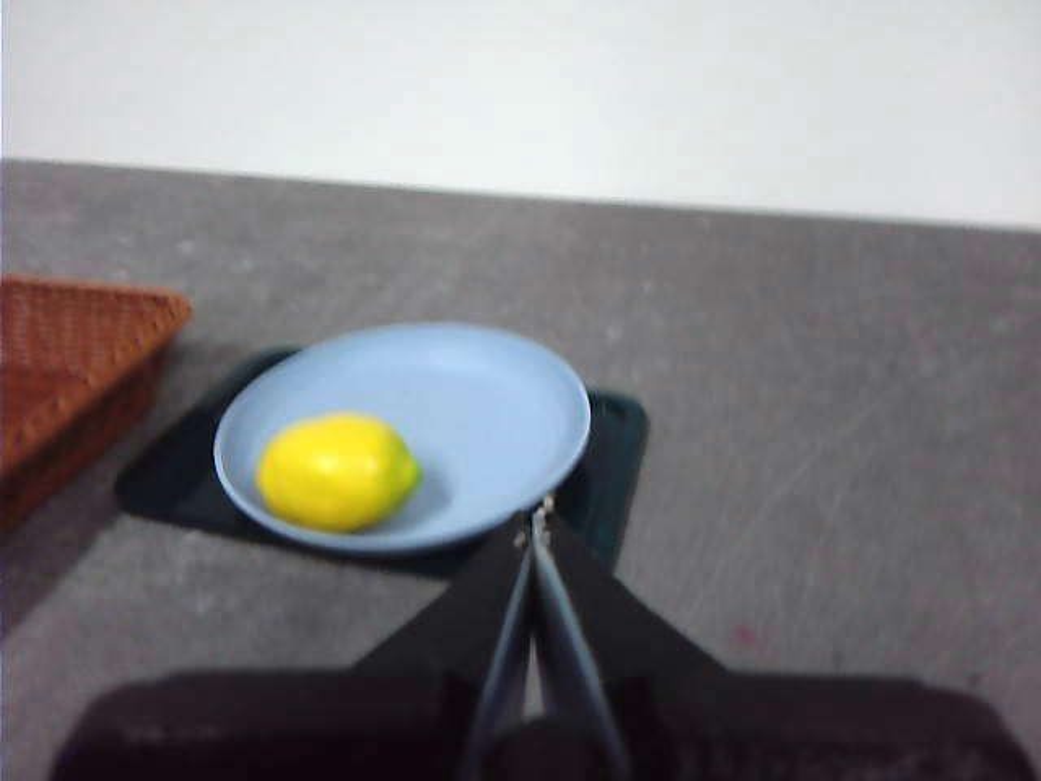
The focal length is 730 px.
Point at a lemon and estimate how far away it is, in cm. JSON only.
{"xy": [337, 474], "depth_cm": 33.1}
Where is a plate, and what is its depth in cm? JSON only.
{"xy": [490, 409], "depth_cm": 43.7}
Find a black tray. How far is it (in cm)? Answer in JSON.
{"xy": [618, 449], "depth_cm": 41.4}
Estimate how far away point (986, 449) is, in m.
0.419
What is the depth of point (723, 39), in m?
0.672
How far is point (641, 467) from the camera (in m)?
0.411
